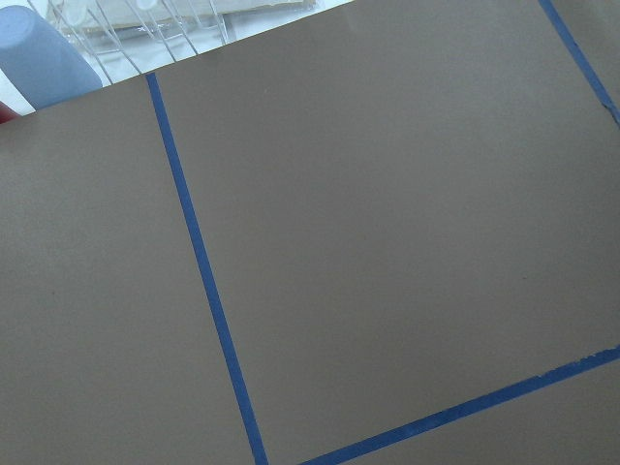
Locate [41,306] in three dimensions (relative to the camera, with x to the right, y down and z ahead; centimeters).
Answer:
(-24.4, 6.5, 40.7)

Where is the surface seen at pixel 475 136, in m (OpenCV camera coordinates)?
(0.154, -0.093, 0.421)

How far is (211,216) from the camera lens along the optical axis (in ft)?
1.371

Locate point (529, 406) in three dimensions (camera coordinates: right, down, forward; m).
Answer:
(0.175, 0.137, 0.359)

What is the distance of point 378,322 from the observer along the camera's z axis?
38.4cm

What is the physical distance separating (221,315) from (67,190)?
19.7 cm

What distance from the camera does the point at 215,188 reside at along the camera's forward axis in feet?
1.395

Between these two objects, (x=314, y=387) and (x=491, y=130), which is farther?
(x=491, y=130)

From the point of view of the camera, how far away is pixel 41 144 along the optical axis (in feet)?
1.472

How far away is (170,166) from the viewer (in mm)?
434

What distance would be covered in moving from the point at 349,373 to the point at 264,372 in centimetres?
7.1

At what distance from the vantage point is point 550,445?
0.351 meters

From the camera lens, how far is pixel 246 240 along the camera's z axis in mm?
410

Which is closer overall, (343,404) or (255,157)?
(343,404)

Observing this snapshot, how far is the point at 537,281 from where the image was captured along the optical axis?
1.258 ft

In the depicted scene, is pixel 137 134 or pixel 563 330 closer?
pixel 563 330

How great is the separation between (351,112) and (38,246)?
322 mm

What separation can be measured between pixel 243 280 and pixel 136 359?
114mm

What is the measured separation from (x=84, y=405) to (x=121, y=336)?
0.207 feet

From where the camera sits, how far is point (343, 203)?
0.413m

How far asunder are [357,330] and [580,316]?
0.608 ft
